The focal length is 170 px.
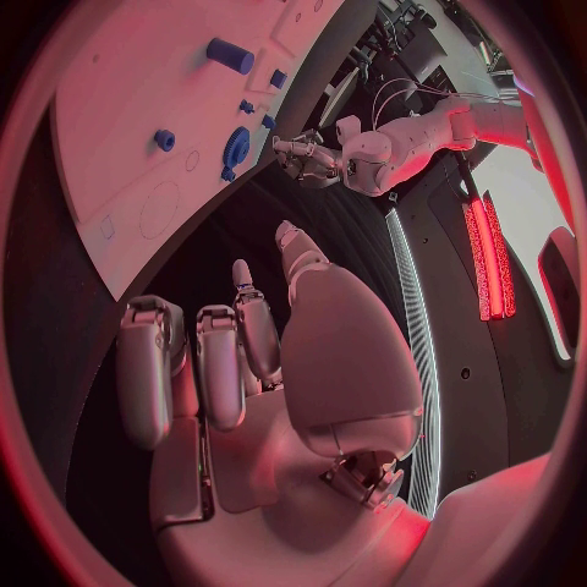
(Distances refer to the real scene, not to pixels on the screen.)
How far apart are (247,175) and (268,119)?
15.6 cm

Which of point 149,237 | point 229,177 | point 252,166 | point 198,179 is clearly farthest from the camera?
point 252,166

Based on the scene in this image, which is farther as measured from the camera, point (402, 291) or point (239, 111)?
point (402, 291)

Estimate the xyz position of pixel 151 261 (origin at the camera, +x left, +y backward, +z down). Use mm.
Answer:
(202, -191, -38)

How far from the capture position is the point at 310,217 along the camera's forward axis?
999 mm

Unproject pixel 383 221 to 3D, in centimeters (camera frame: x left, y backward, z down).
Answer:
(-144.6, -220.1, -87.4)

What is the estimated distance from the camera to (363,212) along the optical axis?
1.749m

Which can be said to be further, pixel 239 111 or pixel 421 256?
pixel 421 256

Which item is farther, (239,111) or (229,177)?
(229,177)

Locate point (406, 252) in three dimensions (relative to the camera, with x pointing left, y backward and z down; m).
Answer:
(-1.394, -1.645, -0.386)

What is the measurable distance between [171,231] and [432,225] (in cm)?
222.8

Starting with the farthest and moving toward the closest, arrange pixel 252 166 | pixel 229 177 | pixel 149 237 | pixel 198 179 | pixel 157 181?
pixel 252 166 > pixel 229 177 > pixel 198 179 > pixel 149 237 > pixel 157 181

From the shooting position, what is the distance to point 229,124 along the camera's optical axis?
179mm

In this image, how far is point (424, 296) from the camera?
3.962 ft

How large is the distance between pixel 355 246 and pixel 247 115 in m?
1.167

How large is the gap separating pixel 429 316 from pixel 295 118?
1.476 m

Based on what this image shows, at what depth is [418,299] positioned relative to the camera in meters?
1.254

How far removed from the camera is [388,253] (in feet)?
5.501

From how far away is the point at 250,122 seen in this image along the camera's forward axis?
0.737 ft

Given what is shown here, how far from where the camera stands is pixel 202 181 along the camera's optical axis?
21.0 cm

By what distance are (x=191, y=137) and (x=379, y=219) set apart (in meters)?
2.533

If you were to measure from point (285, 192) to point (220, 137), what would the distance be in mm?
829

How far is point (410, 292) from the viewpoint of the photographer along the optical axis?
1377 mm
